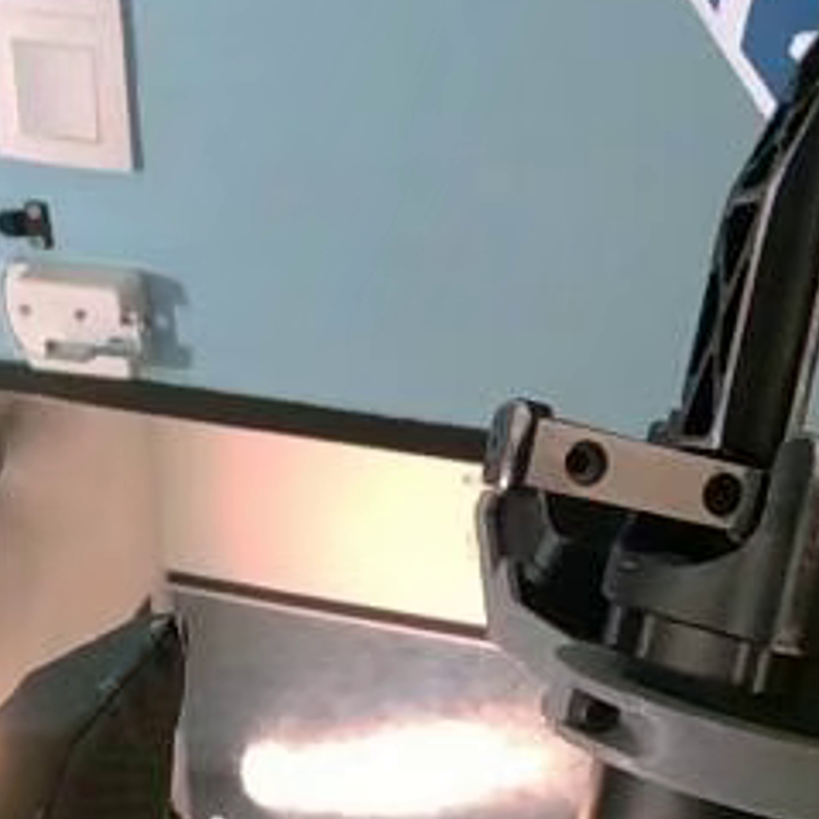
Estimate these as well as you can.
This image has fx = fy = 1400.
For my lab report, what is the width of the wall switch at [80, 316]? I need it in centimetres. 8.7
